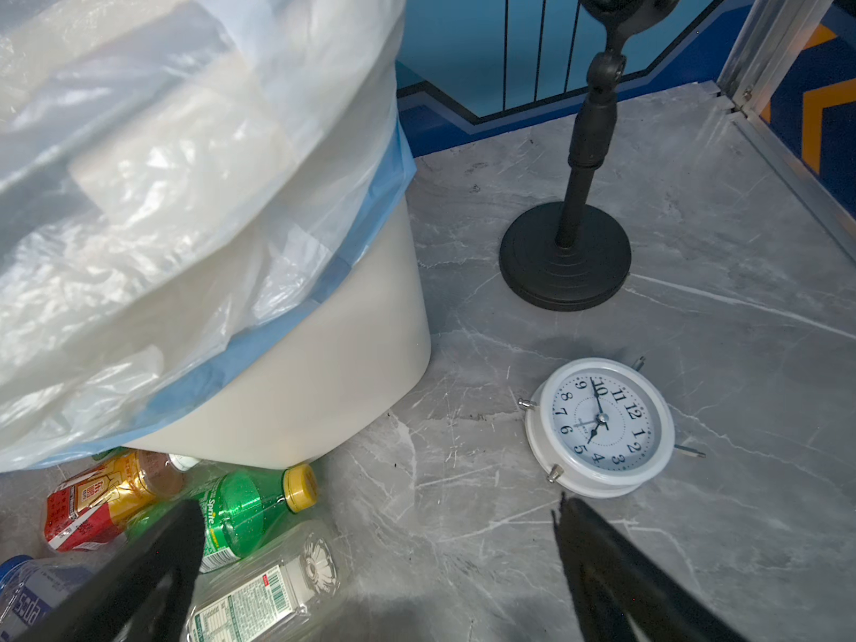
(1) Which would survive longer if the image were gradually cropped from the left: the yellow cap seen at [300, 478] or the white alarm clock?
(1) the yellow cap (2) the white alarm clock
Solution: 2
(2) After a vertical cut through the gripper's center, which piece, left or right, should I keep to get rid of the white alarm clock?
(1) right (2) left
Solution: 2
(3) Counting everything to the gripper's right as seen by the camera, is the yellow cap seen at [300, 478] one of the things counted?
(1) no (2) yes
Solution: 1
